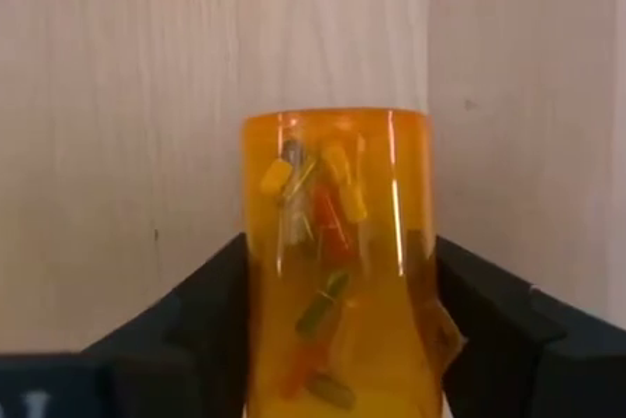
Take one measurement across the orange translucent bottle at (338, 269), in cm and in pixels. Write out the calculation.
Actual size ≈ 3.6 cm
Endpoints: (250, 271), (434, 268)
Size in pixels = √((434 - 250)² + (271 - 268)²) = 184 px
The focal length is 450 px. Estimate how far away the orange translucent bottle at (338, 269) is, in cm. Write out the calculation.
Distance from the camera = focal length × actual size / size in pixels = 450 × 3.6 / 184 = 8.8 cm
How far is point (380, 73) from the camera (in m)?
0.109
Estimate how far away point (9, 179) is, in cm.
10.9
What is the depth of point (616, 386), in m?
0.047
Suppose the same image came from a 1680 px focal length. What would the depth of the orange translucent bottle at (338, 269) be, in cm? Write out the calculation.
Distance from the camera = focal length × actual size / size in pixels = 1680 × 3.6 / 184 = 32.9 cm
